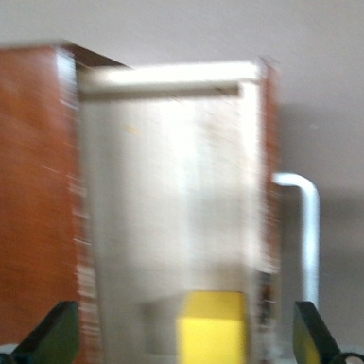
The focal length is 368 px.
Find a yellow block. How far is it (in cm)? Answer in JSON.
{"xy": [212, 334], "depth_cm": 26.7}
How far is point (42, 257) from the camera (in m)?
0.237
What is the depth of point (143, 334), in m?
0.322
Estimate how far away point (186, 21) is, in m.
0.405
